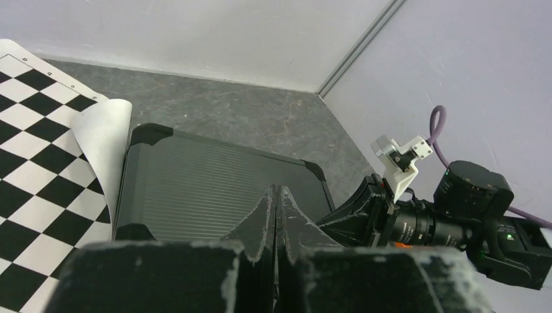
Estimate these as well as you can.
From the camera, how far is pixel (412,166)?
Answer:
Its depth is about 32.8 centimeters.
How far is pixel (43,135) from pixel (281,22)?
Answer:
Straight line: 54.6 centimeters.
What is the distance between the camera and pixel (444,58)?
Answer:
Pixel (444,58) sits about 74.5 centimeters away.
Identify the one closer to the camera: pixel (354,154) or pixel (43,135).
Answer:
Should be pixel (43,135).
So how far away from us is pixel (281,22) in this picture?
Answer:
It's 69.7 centimeters away.
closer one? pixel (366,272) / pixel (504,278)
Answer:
Pixel (366,272) is closer.
